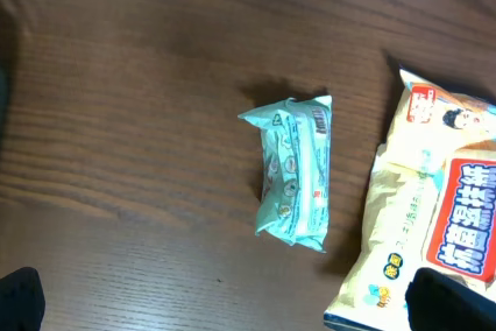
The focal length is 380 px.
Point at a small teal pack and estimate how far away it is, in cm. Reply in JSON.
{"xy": [292, 121], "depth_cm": 28.1}
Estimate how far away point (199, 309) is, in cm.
31.1
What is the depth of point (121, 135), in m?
0.315
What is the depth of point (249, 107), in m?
0.323
